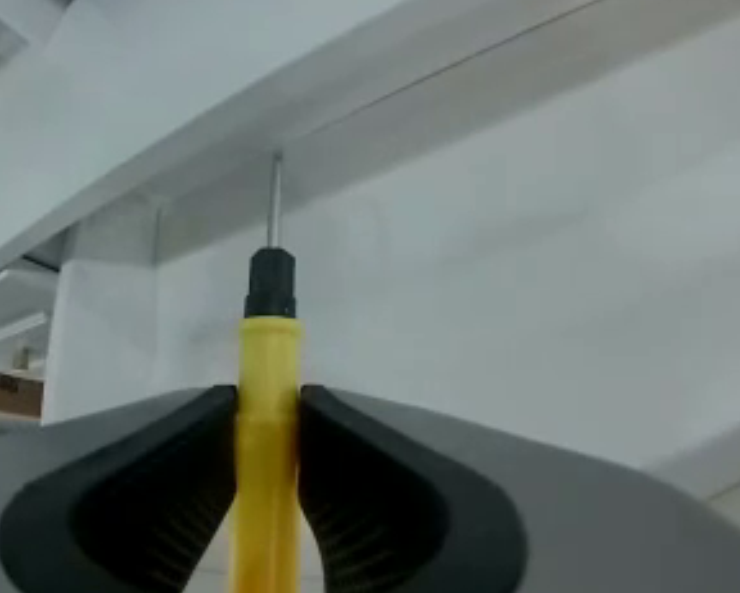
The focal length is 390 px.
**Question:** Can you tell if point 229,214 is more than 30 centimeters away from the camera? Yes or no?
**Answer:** no

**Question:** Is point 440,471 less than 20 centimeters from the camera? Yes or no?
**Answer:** yes

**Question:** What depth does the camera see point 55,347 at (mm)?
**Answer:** roughly 190 millimeters

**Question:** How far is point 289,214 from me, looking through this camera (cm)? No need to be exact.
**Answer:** roughly 24 centimeters

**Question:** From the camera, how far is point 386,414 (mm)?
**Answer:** roughly 100 millimeters

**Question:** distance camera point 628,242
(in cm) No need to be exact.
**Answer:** roughly 18 centimeters

